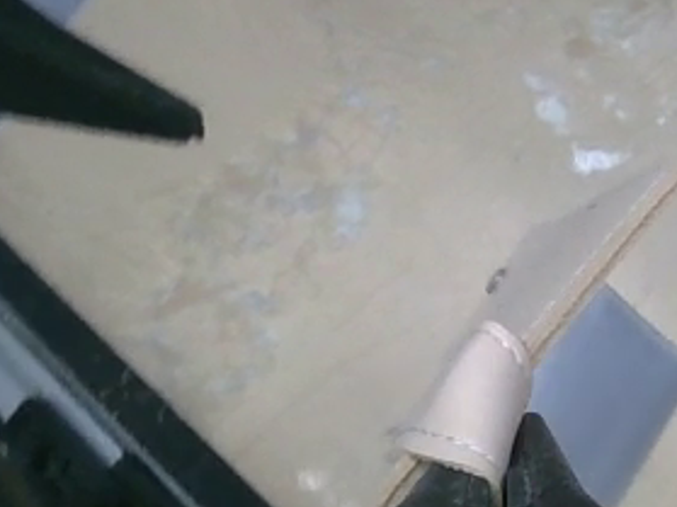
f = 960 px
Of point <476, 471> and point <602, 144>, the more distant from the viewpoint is point <602, 144>.
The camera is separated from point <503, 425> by 11.9 cm.
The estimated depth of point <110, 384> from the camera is 58.0 cm.
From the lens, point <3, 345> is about 61.3 cm away.
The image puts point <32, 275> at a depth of 61.9 cm.
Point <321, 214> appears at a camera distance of 54.0 cm.
